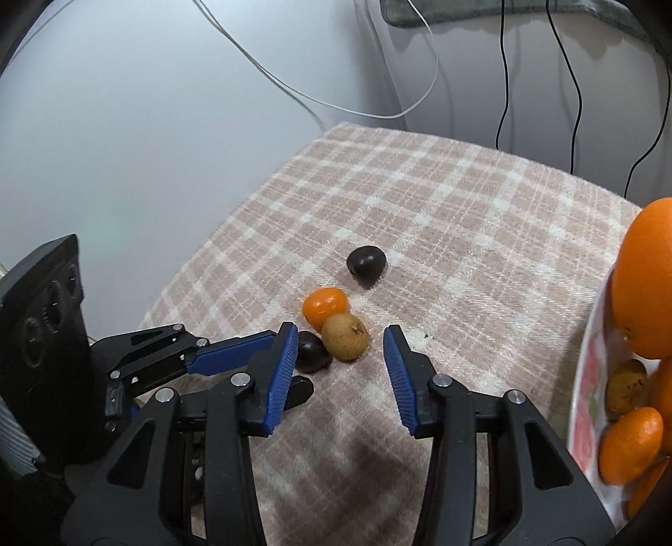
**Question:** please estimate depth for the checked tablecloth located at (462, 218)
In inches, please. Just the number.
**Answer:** 6.6

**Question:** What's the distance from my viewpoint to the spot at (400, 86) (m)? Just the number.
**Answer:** 0.383

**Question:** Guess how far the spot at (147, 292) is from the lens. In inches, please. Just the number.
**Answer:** 10.1

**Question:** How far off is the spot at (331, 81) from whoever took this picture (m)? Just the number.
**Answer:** 0.318

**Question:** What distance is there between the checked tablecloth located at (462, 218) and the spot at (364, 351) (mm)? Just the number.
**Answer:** 114

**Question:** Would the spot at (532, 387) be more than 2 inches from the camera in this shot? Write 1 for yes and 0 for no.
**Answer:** 1

